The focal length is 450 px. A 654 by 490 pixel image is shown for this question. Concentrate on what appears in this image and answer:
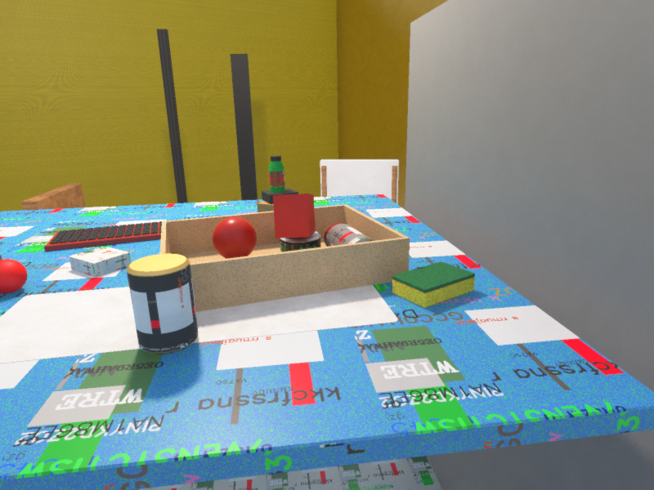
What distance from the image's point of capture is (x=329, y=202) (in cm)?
142.6

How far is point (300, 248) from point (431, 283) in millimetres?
306

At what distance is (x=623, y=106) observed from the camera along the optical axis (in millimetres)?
583

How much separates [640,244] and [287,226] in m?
0.524

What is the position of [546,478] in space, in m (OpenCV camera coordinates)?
(0.397, 0.424, 0.805)

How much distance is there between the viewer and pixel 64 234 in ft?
3.427

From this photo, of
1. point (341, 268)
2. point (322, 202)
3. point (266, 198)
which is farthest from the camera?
point (322, 202)

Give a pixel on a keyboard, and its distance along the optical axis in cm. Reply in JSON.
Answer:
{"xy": [104, 236], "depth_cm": 102.4}

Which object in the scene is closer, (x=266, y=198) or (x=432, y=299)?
(x=432, y=299)

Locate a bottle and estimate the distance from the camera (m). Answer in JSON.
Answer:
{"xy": [276, 175], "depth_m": 1.237}

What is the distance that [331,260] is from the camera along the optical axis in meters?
0.717

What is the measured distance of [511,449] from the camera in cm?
92.5

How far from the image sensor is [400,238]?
29.50 inches

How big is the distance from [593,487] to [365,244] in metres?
0.509

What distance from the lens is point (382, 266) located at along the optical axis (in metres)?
0.751

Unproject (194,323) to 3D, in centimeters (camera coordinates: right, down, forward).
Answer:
(-17.0, 10.2, 57.4)

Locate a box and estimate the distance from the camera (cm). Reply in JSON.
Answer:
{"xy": [100, 261], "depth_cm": 82.0}

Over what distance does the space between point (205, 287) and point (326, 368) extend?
0.804ft

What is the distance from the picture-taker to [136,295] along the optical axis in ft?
1.739

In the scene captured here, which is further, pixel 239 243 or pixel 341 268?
pixel 239 243

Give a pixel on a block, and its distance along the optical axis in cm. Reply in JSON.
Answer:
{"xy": [293, 216], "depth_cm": 79.4}
